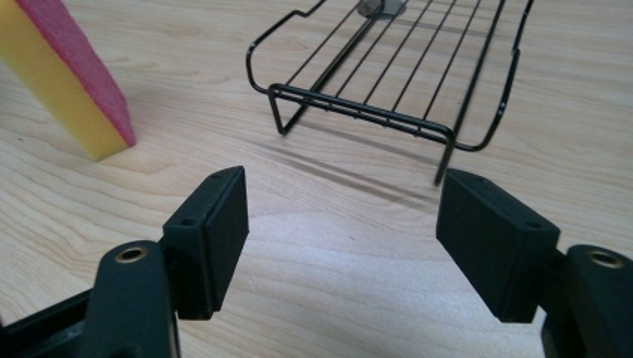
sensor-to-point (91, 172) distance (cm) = 22
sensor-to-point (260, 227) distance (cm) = 19
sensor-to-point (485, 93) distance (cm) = 24
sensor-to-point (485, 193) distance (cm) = 9
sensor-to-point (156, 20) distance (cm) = 36
